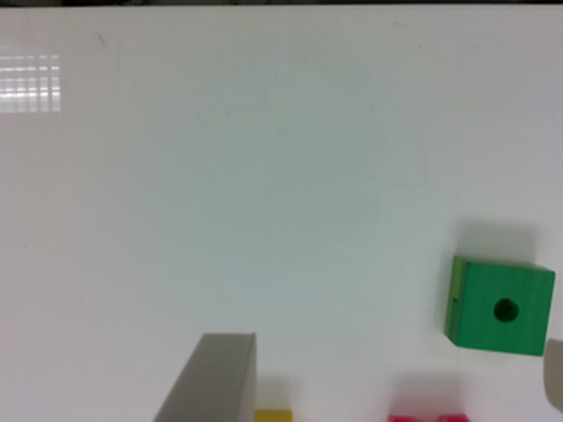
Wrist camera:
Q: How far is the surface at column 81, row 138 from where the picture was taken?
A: Around 0.388 meters
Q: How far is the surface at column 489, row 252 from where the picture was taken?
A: Around 0.388 meters
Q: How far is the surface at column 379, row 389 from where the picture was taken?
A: Around 0.393 meters
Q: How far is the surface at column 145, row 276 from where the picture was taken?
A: Around 0.390 meters
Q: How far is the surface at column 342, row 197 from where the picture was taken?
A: Around 0.387 meters
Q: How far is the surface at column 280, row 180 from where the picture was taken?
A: Around 0.387 meters
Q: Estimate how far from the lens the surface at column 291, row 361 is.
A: Around 0.392 meters
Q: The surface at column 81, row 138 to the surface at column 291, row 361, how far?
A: Around 0.220 meters
